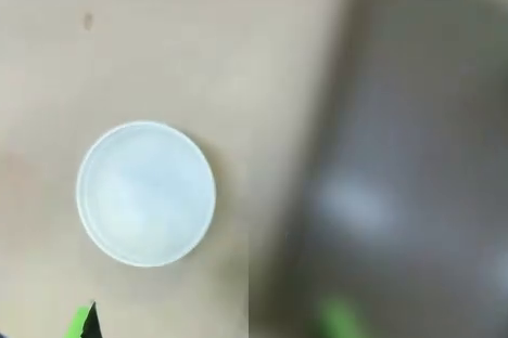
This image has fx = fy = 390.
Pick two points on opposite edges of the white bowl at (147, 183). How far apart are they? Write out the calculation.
True size ≈ 11.4 cm
Opposite edges: (145, 121), (145, 267)
Size in pixels = 267 - 121 = 146 px
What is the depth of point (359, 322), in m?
0.317
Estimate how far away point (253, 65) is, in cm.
32.1
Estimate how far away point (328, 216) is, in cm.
31.5
